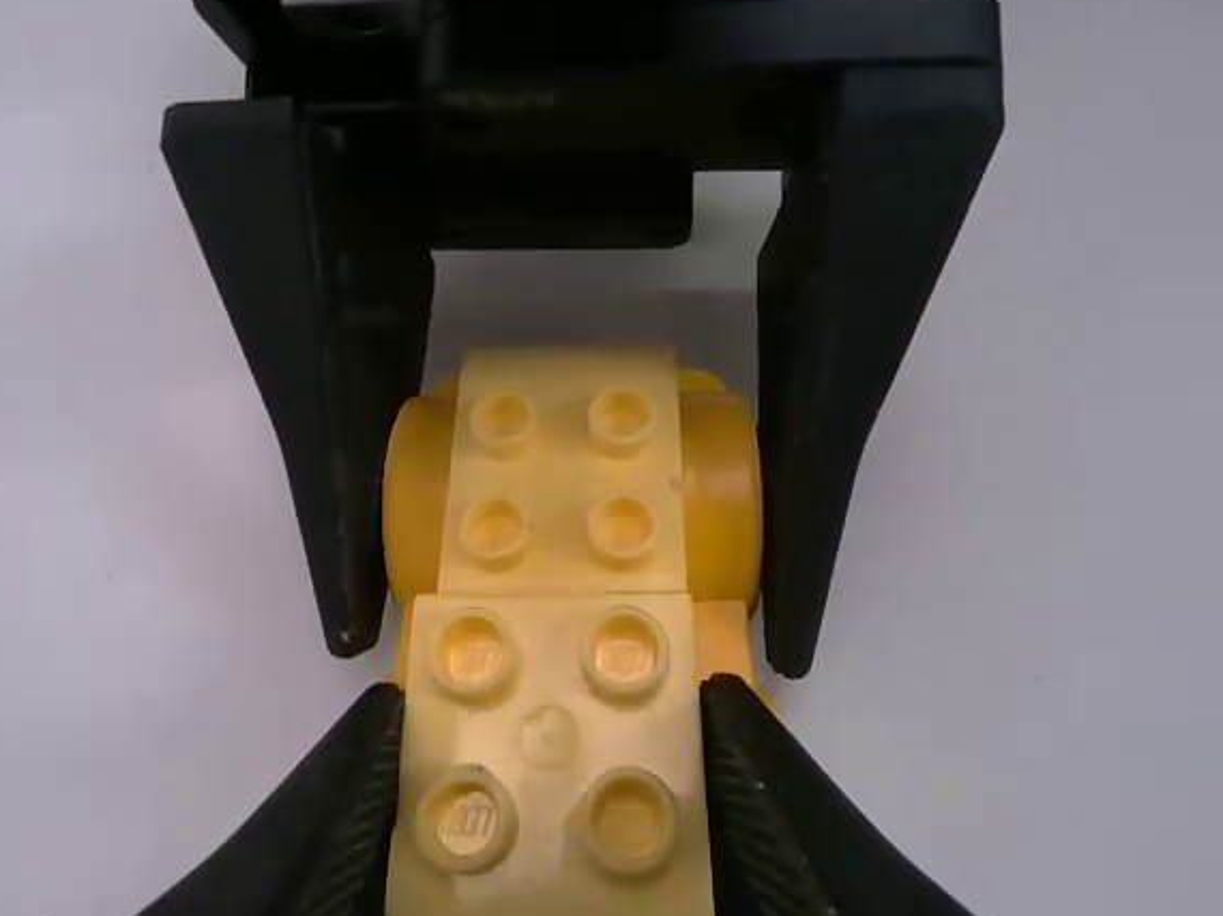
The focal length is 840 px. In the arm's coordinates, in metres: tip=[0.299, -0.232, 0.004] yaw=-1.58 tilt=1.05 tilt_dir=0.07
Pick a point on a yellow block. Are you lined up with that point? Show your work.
Yellow block: at (552, 811)
Where the gripper would land if lowered vertically: (559, 726)
Error right in the image: about -0.001 m
Error up in the image: about -0.009 m
Image right, in the arm's axes = (cos(yaw), sin(yaw)) = (cos(-1.58), sin(-1.58)) = (-0.009, -1.000)
Image up, in the arm's axes = (-sin(yaw), cos(yaw)) = (1.000, -0.009)
Move = error right * image right + error up * image up = -0.001 * (-0.009, -1.000) + (-0.009) * (1.000, -0.009) = (-0.009, 0.001) m
New position = tip + move = (0.299, -0.232) + (-0.009, 0.001) = (0.290, -0.231) m
Length of the move = sqrt((-0.009)^2 + 0.001^2) = 0.009 m
Lined up (within 0.02 m)? 0.009 < 0.02, so yes
